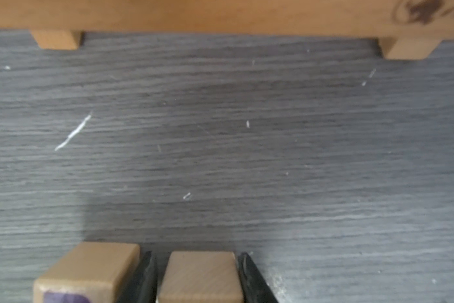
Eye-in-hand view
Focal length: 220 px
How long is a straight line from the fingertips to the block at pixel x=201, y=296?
It's 21 mm.

